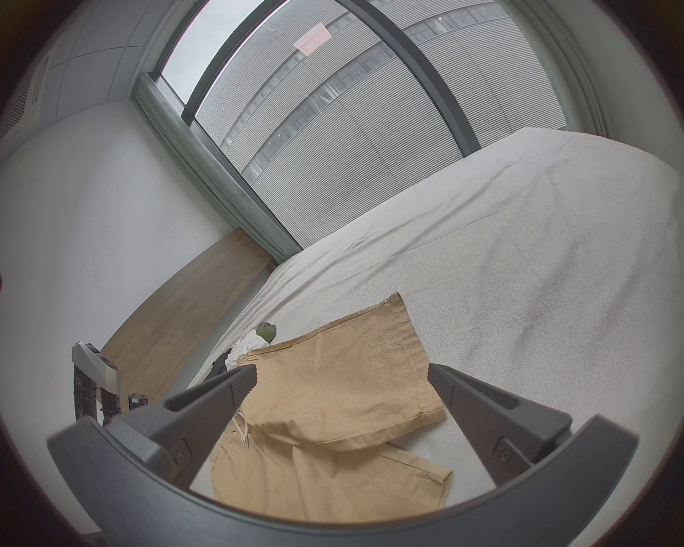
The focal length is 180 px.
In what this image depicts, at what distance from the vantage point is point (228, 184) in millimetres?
1146

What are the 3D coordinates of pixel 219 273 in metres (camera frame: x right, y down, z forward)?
(-0.832, -0.004, 1.123)

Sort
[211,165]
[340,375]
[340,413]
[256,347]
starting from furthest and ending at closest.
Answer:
[211,165], [256,347], [340,375], [340,413]

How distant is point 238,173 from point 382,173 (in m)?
1.141

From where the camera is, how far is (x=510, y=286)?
198mm

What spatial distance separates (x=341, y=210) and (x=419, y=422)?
129.4 centimetres

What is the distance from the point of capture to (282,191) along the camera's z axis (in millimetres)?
1310

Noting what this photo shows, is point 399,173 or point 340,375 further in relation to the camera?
point 399,173

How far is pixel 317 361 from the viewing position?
1.138 feet

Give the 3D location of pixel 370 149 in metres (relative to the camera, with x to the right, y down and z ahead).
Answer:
(0.181, -0.778, 1.010)

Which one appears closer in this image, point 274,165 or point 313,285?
point 313,285

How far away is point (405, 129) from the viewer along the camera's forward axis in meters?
0.889

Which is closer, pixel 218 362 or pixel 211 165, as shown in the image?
pixel 218 362

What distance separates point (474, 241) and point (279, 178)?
4.477ft

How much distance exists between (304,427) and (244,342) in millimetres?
472

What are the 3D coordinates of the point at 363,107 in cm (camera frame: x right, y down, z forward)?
(13.1, -99.8, 86.5)

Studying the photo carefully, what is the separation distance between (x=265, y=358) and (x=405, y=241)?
50.7cm

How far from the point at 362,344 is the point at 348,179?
1.133 meters

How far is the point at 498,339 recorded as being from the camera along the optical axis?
0.544 feet

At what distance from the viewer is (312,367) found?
34.2 cm

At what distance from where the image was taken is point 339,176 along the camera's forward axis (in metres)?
1.153

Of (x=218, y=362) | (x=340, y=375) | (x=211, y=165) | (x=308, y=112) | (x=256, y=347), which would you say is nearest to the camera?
(x=340, y=375)

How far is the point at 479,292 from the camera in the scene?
22.9cm
